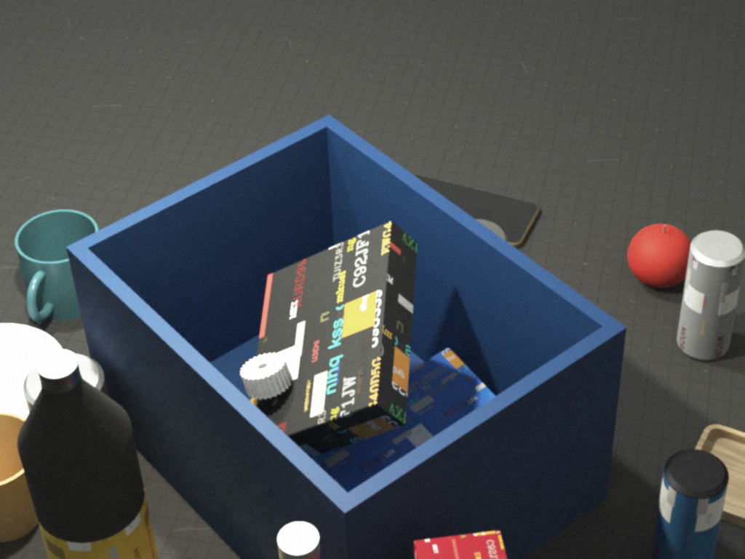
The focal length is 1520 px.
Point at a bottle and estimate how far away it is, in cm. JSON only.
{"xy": [84, 469], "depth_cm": 114.0}
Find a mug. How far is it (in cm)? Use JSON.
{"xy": [52, 276], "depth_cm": 156.4}
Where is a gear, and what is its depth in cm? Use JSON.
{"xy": [265, 376], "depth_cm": 129.0}
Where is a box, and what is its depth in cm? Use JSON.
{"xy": [342, 340], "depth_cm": 130.1}
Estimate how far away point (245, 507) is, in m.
1.294
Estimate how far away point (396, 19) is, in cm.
202.0
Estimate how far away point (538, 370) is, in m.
1.226
